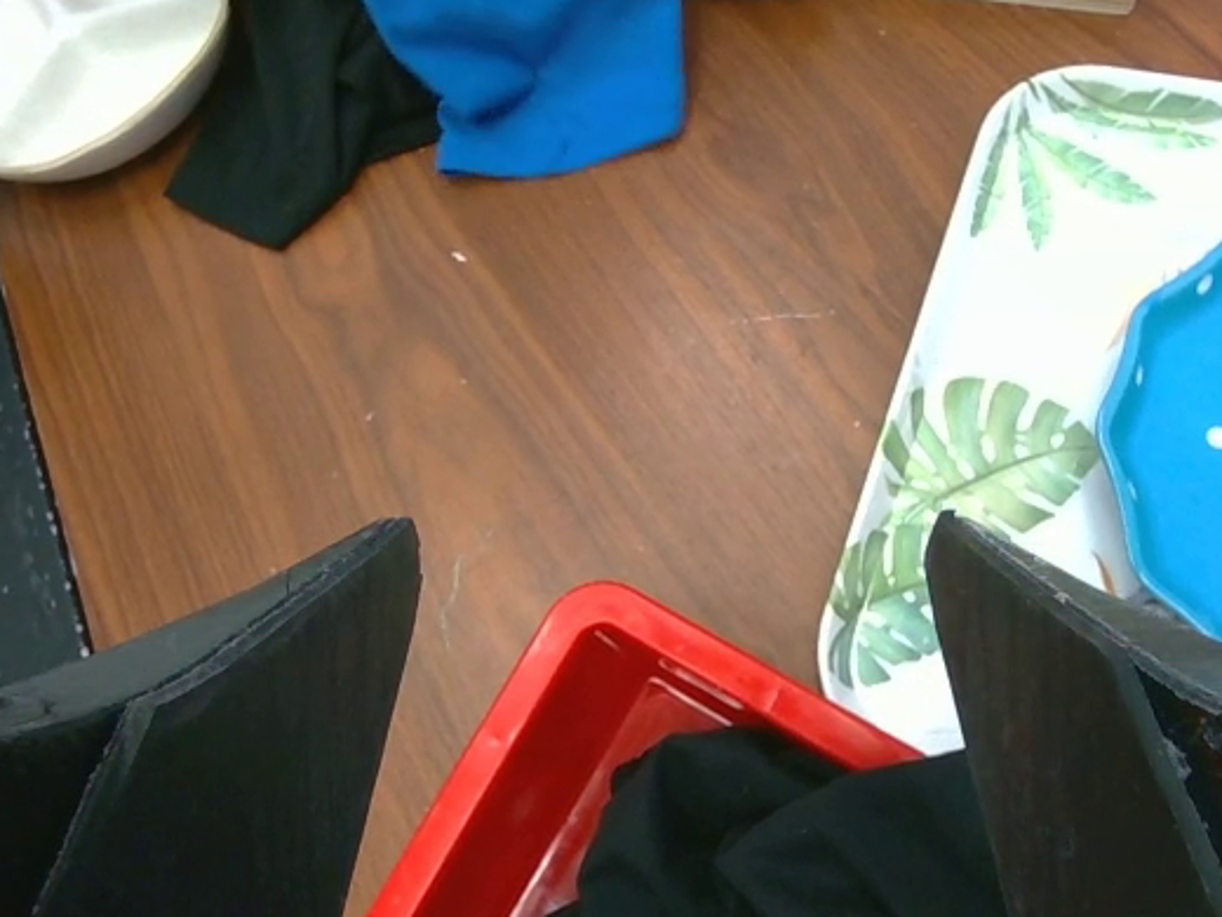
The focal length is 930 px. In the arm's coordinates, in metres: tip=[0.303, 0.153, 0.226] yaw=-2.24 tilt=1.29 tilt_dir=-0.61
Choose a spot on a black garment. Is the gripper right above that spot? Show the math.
Black garment: pixel (746, 857)
Where the gripper would land: (762, 668)
Error right in the image ≈ -0.007 m
Error up in the image ≈ -0.050 m
Image right, in the arm's axes = (cos(yaw), sin(yaw)) = (cos(-2.24), sin(-2.24)) = (-0.620, -0.784)
Image up, in the arm's axes = (-sin(yaw), cos(yaw)) = (0.784, -0.620)
Move = error right × image right + error up × image up = -0.007 × (-0.620, -0.784) + (-0.050) × (0.784, -0.620) = (-0.035, 0.036) m
New position = tip + move = (0.303, 0.153) + (-0.035, 0.036) = (0.268, 0.189) m
Distance to move = √((-0.035)² + 0.036²) = 0.050 m
Lined up (within 0.02 m)? 0.050 ≥ 0.02, so no
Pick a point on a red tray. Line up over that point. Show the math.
Red tray: pixel (616, 675)
Where the gripper would land: (762, 668)
Error right in the image ≈ -0.056 m
Error up in the image ≈ 0.007 m
Image right, in the arm's axes = (cos(yaw), sin(yaw)) = (cos(-2.24), sin(-2.24)) = (-0.620, -0.784)
Image up, in the arm's axes = (-sin(yaw), cos(yaw)) = (0.784, -0.620)
Move = error right × image right + error up × image up = -0.056 × (-0.620, -0.784) + 0.007 × (0.784, -0.620) = (0.040, 0.040) m
New position = tip + move = (0.303, 0.153) + (0.040, 0.040) = (0.343, 0.193) m
Distance to move = √(0.040² + 0.040²) = 0.057 m
Lined up already (within 0.02 m)? 0.057 ≥ 0.02, so no
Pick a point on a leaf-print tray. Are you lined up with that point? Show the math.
Leaf-print tray: pixel (1108, 177)
Where the gripper would land: (762, 668)
Error right in the image ≈ 0.145 m
Error up in the image ≈ 0.209 m
Image right, in the arm's axes = (cos(yaw), sin(yaw)) = (cos(-2.24), sin(-2.24)) = (-0.620, -0.784)
Image up, in the arm's axes = (-sin(yaw), cos(yaw)) = (0.784, -0.620)
Move = error right × image right + error up × image up = 0.145 × (-0.620, -0.784) + 0.209 × (0.784, -0.620) = (0.074, -0.243) m
New position = tip + move = (0.303, 0.153) + (0.074, -0.243) = (0.377, -0.090) m
Distance to move = √(0.074² + (-0.243)²) = 0.254 m
Lined up (within 0.02 m)? 0.254 ≥ 0.02, so no
